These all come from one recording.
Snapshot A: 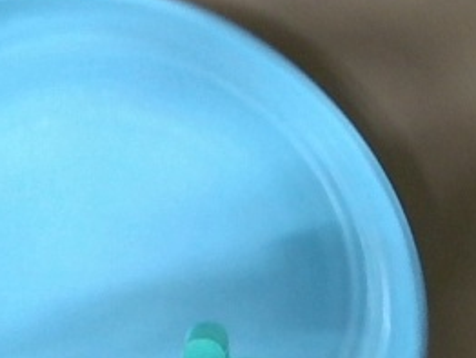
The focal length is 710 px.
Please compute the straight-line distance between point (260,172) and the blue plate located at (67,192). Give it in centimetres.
Roughly 6.2 cm in a straight line.
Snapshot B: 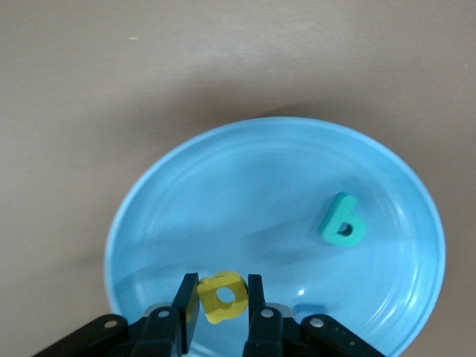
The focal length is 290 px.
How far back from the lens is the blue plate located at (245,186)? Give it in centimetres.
Around 17.2 cm.
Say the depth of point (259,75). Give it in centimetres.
Its depth is about 15.8 cm.
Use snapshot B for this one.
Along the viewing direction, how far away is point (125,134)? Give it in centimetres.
Maybe 16.7 cm.
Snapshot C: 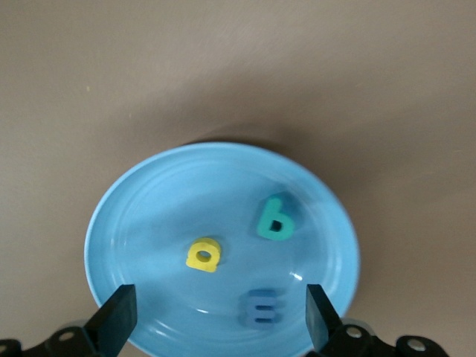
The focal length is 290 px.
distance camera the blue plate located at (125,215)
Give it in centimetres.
It's 21.1 cm away.
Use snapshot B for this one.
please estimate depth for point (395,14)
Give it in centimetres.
I'd estimate 14.9 cm.
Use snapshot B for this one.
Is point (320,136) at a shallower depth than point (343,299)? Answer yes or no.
yes
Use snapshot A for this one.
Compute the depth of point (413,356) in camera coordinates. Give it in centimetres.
20.0 cm from the camera.
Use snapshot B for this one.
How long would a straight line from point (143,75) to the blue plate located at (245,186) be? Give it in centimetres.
The distance is about 8.4 cm.
